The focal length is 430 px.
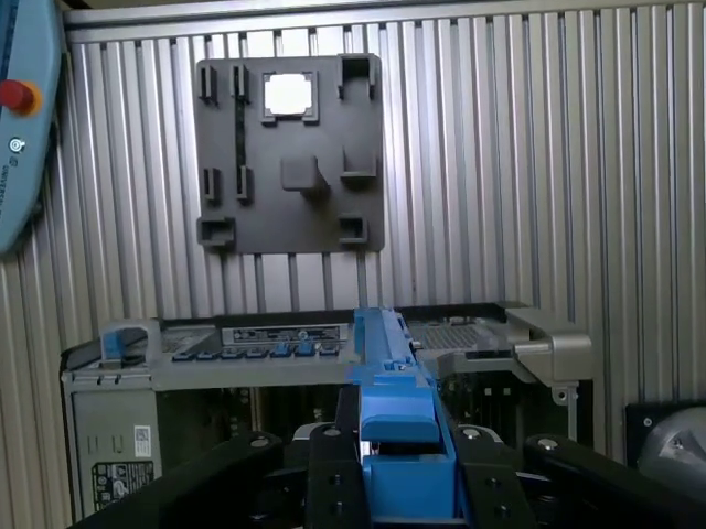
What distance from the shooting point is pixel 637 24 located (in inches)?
18.88

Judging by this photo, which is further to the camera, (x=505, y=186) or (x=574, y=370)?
(x=505, y=186)

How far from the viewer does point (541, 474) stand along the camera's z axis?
0.330ft

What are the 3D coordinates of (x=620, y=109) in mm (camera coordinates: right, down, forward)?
(300, -178, 484)

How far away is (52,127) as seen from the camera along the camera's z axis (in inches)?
19.25

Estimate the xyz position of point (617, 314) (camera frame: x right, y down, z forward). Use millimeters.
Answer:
(304, 55, 497)

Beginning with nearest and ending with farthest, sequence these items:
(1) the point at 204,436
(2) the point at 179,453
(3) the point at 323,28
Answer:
(2) the point at 179,453 → (1) the point at 204,436 → (3) the point at 323,28

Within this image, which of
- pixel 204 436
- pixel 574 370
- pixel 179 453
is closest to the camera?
pixel 574 370

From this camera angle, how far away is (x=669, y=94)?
0.484 meters

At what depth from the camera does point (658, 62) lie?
0.481m

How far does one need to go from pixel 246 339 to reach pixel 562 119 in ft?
1.420

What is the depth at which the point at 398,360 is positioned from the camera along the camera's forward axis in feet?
0.456

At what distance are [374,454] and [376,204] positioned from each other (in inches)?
15.89

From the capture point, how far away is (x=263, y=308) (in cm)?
50.0

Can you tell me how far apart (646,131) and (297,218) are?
0.408 metres

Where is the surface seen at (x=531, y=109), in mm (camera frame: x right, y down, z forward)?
(199, -178, 485)

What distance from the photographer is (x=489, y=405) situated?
48.3 cm

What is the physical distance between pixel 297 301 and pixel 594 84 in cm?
41.6

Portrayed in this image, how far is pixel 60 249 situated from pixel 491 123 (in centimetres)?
51.8

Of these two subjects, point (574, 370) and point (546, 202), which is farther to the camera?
point (546, 202)

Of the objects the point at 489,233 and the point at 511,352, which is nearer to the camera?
the point at 511,352

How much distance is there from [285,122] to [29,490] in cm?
54.1

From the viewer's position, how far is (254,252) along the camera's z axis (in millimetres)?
489
